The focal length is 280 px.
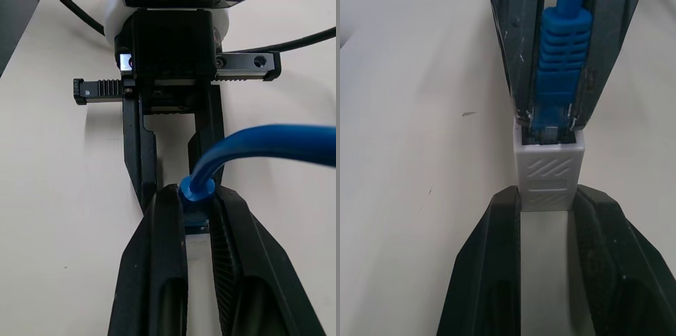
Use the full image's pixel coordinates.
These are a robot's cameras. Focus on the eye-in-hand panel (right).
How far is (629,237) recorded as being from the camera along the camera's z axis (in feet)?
0.210

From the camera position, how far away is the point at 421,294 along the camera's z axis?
8.7cm

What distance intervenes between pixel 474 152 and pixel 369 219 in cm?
4.7

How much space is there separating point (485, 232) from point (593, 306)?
33 millimetres

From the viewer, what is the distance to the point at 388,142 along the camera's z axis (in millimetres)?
126

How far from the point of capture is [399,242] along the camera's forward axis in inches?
3.82

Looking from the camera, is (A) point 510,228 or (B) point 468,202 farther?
(B) point 468,202

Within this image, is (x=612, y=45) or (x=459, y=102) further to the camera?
(x=459, y=102)

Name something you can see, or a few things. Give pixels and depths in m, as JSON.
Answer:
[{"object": "white coupler", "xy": [549, 174], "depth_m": 0.082}]

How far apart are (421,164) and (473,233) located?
56 millimetres

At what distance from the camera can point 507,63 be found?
67 millimetres

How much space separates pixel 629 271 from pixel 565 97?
4.3 centimetres

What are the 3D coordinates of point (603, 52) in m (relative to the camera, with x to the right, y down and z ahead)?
(0.022, -0.027, 0.062)

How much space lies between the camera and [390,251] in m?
0.096

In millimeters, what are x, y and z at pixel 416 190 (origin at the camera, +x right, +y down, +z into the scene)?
(-35, 9, 109)

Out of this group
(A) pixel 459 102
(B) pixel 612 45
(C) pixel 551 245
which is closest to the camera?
(B) pixel 612 45

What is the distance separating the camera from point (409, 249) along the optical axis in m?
0.095

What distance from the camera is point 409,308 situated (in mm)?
85
